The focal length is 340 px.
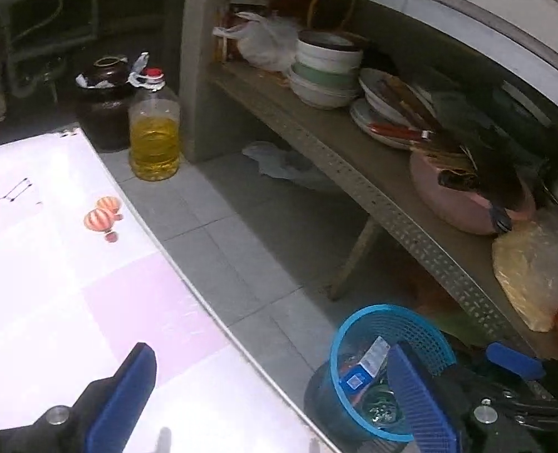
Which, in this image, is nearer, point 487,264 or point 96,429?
point 96,429

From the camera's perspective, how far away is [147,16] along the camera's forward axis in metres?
1.109

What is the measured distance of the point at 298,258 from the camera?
0.912 metres

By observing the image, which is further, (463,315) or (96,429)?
(463,315)

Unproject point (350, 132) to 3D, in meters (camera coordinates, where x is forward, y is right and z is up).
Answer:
(0.695, 0.151, 0.201)

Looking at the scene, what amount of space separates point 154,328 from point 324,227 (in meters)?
0.829

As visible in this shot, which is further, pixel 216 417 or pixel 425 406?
pixel 216 417

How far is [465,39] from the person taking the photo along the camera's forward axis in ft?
1.061

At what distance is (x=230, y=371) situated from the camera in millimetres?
205

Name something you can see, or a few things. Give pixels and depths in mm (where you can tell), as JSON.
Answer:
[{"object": "pink table", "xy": [49, 294], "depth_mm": 211}, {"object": "blue mesh basket", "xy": [383, 313]}, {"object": "dark jar", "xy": [104, 94], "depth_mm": 918}]

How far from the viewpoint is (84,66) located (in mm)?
1067

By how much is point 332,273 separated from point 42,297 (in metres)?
0.763

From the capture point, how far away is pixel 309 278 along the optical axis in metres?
0.871

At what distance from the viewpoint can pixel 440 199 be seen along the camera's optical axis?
0.523 m

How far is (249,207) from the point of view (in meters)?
1.013

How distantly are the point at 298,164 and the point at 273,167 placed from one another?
0.081 metres

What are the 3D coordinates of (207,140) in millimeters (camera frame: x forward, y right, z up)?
(1072, -231, 281)

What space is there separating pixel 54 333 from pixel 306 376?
1.945 feet
